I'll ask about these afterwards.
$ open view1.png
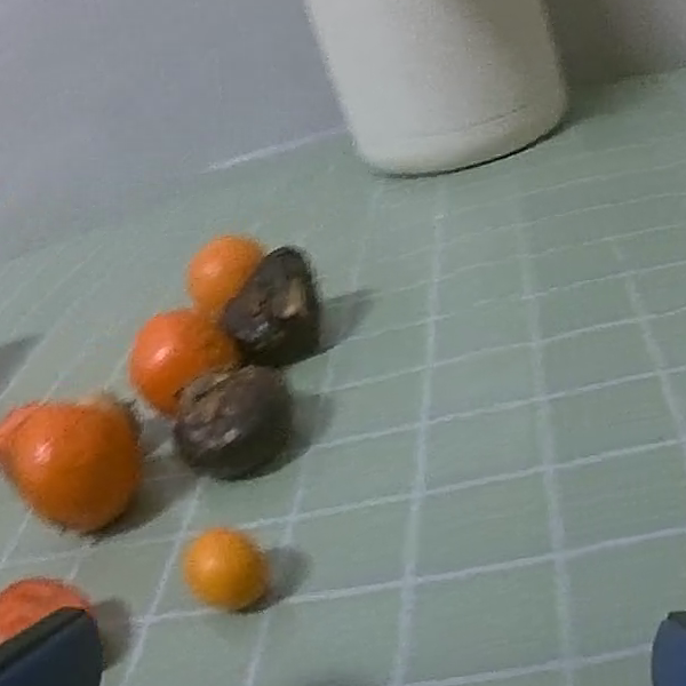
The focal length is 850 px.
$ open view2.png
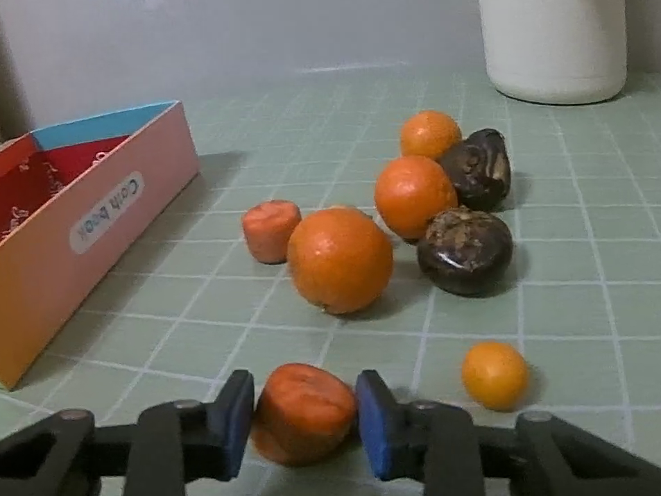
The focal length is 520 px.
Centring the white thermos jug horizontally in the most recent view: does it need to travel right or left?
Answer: left
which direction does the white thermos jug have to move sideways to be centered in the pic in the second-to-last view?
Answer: left
